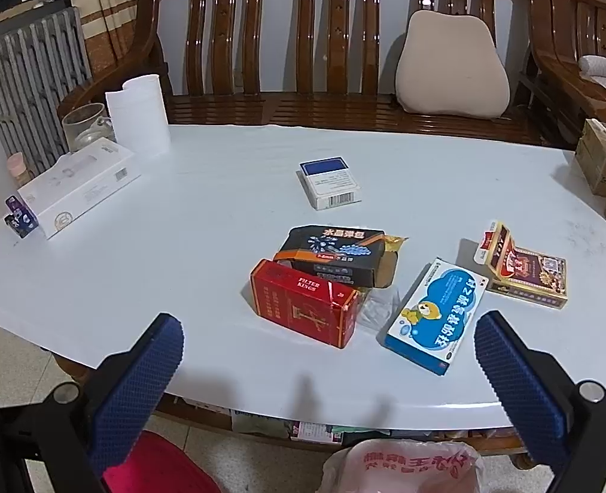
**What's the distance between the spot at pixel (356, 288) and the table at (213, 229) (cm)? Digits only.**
20.7

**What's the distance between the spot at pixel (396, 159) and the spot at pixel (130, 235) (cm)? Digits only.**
39.4

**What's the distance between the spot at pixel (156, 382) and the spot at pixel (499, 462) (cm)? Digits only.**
83.7

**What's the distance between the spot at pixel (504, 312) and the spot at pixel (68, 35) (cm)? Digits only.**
147.8

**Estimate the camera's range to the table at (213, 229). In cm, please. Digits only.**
43.9

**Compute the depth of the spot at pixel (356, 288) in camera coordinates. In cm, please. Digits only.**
31.5

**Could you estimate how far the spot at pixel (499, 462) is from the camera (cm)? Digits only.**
62.6

